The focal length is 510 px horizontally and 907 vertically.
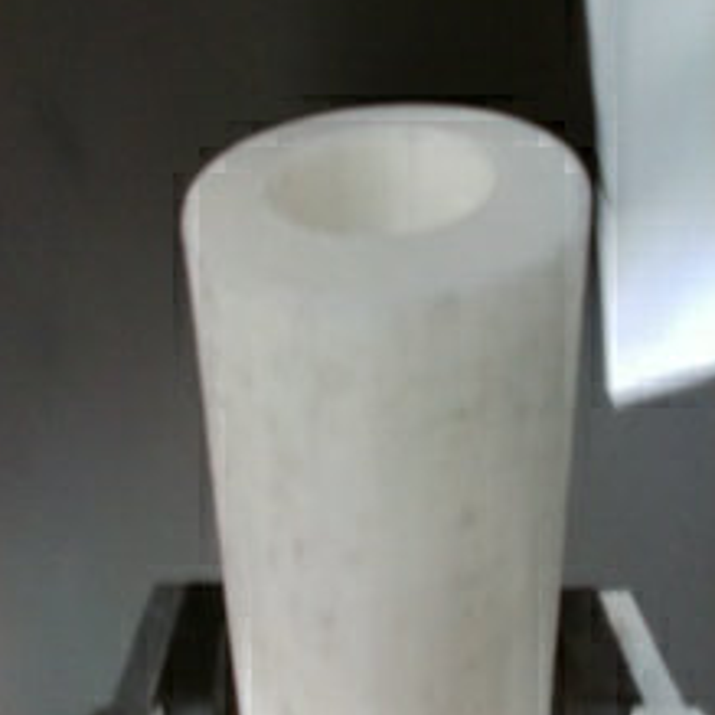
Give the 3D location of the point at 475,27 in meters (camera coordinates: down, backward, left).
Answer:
(-0.032, -0.088, -0.020)

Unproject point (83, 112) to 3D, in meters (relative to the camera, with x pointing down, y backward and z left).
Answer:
(-0.027, -0.100, 0.053)

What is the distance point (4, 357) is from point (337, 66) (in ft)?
0.282

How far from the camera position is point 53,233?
0.355ft

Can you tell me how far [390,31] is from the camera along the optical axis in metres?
0.090

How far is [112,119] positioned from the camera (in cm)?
10.0

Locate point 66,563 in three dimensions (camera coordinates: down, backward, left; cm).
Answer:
(2.9, -13.2, 7.4)

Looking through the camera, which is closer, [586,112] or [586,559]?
[586,112]

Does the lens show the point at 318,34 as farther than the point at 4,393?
No

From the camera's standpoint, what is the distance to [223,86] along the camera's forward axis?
0.315 ft

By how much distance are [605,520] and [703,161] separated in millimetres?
45

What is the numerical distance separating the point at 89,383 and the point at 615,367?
11.2 cm

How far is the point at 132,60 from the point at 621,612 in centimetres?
9.9

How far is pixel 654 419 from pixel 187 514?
10.3 cm

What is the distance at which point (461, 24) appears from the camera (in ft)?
0.290

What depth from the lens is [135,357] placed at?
0.373 ft

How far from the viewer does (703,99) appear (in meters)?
0.086

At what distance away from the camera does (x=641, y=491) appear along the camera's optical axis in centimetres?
10.7

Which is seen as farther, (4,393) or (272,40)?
(4,393)

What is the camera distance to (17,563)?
0.441ft
